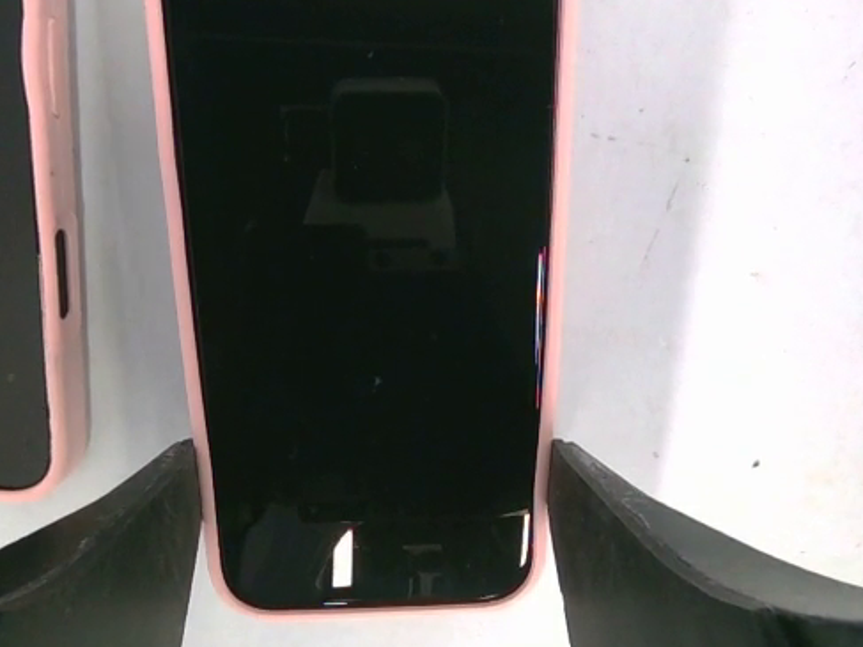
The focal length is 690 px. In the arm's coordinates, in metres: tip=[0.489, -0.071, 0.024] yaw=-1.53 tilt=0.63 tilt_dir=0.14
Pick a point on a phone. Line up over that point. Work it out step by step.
Phone: pixel (365, 169)
Going straight down, the gripper lands at: (380, 447)
Offset right in the image ≈ 0.000 m
Offset up in the image ≈ 0.057 m
Image right, in the arm's axes = (cos(yaw), sin(yaw)) = (cos(-1.53), sin(-1.53)) = (0.041, -0.999)
Image up, in the arm's axes = (-sin(yaw), cos(yaw)) = (0.999, 0.041)
Move = offset right × image right + offset up × image up = 0.000 × (0.041, -0.999) + 0.057 × (0.999, 0.041) = (0.057, 0.002) m
Target = tip + move = (0.489, -0.071) + (0.057, 0.002) = (0.546, -0.069) m
Length of the move = √(0.057² + 0.002²) = 0.057 m
Lined up to begin with (within 0.02 m)? 0.057 ≥ 0.02, so no
